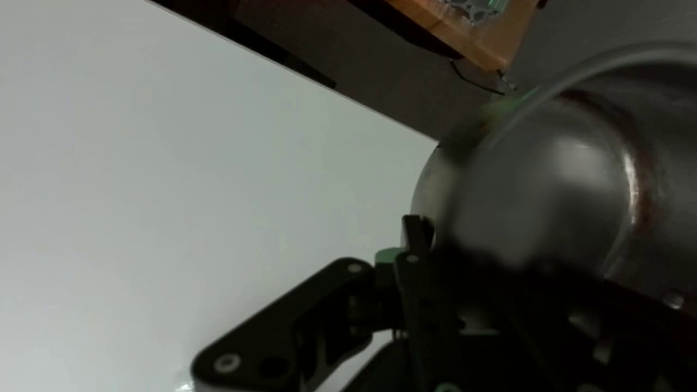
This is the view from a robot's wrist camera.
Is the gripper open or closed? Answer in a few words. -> Closed on the metal container
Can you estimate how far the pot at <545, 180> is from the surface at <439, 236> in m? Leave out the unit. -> 0.093
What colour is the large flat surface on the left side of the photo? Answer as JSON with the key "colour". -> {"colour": "white"}
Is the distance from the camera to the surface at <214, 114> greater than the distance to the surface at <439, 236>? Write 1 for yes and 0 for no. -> 1
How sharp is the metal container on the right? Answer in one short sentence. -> It looks somewhat blurry, especially near its rim.
